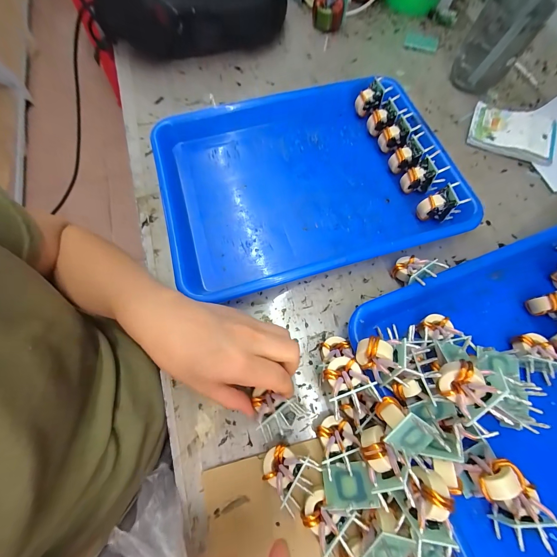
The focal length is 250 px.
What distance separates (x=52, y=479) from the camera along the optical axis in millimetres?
199

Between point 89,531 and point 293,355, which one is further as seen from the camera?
point 89,531

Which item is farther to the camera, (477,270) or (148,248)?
(148,248)

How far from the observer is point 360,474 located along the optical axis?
0.621 ft

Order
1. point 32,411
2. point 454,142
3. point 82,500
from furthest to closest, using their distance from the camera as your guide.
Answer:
point 454,142
point 82,500
point 32,411

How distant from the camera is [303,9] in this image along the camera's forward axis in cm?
44.3

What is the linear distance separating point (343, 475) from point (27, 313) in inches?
10.59

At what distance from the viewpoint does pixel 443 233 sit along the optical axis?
26.2cm

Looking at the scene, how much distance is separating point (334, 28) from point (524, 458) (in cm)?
60.7

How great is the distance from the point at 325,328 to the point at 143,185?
0.287m

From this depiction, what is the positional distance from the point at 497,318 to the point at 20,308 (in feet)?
1.381

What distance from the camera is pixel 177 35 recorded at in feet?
1.318

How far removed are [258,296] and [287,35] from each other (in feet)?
1.488

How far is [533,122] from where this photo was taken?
13.00 inches

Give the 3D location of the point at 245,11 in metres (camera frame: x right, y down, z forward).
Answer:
(-0.048, -0.392, 0.369)

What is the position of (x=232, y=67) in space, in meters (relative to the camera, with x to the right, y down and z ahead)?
(-0.074, -0.339, 0.404)

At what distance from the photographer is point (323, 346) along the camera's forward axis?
23.6 cm

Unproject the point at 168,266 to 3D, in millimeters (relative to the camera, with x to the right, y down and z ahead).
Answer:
(-122, -13, 280)

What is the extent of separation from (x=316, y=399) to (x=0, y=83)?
7.751 ft

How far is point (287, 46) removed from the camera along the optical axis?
1.350ft

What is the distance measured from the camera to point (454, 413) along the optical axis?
0.203 m

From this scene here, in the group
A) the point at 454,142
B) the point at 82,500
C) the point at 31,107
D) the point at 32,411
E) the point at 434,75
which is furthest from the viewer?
the point at 31,107

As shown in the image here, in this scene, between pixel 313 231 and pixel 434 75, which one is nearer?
pixel 313 231
